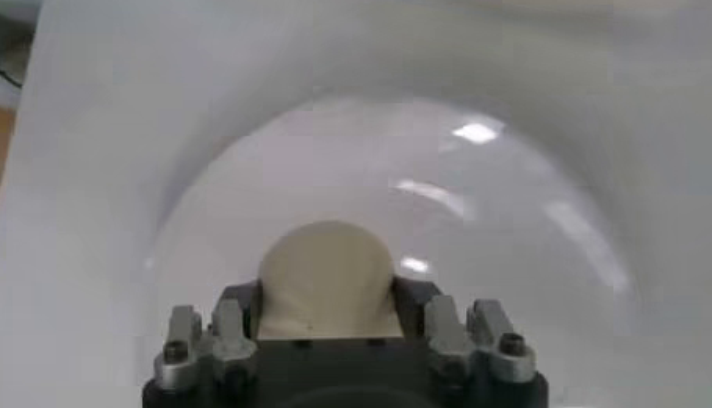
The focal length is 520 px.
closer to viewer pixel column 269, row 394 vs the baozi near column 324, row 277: Pixel column 269, row 394.
